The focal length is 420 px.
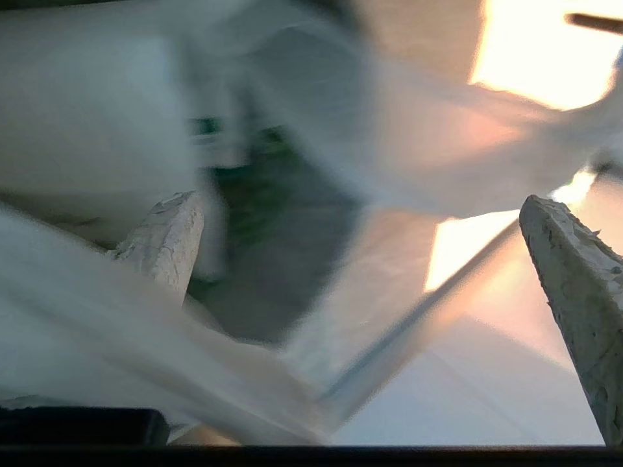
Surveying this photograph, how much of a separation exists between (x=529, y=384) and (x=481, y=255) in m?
0.48

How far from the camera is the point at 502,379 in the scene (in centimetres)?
101.7

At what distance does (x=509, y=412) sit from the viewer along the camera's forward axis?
95.7 centimetres

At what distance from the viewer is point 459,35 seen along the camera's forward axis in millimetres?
693

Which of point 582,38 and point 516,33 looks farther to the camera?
point 582,38

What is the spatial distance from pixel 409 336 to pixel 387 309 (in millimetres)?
165

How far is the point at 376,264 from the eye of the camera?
2.963 ft

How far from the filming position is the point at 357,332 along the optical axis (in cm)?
101.4

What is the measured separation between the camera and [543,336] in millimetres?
1094

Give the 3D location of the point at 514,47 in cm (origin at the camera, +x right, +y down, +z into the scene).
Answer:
(41.7, -38.3, 84.0)

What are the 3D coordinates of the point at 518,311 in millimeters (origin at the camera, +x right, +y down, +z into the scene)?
(586, 222, 1161)

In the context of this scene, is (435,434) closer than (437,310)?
Yes

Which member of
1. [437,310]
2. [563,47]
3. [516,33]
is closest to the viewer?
[516,33]

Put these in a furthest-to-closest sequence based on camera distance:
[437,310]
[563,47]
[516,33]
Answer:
[437,310] > [563,47] > [516,33]

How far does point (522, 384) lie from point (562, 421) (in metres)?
0.11

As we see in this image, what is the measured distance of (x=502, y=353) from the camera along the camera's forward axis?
1069mm

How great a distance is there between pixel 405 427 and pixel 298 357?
32.1 centimetres

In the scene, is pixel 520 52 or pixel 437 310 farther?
pixel 437 310

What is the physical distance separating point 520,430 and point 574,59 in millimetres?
965

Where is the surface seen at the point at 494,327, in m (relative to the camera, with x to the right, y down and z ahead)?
(0.505, 0.259, 1.131)

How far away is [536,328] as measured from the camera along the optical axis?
43.94 inches

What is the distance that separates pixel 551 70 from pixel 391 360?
2.808 ft

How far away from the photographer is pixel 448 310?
1.21 meters
